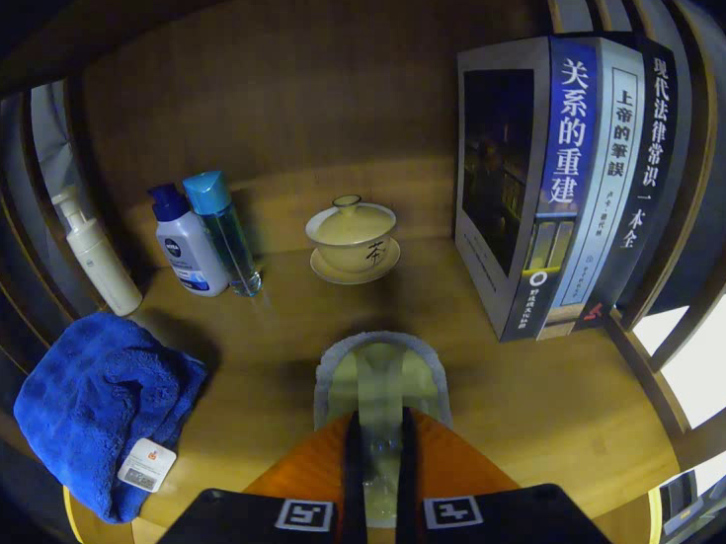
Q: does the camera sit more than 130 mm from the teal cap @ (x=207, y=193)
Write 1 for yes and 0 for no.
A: 1
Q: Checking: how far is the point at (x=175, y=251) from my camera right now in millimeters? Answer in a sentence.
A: The point at (x=175, y=251) has a depth from the camera of 281 mm.
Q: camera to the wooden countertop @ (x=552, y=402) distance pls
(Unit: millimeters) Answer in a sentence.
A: From the lens, the wooden countertop @ (x=552, y=402) is about 175 mm away.
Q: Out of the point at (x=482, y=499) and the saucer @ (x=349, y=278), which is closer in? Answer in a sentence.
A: Measured from the camera, the closer of the point at (x=482, y=499) and the saucer @ (x=349, y=278) is the point at (x=482, y=499).
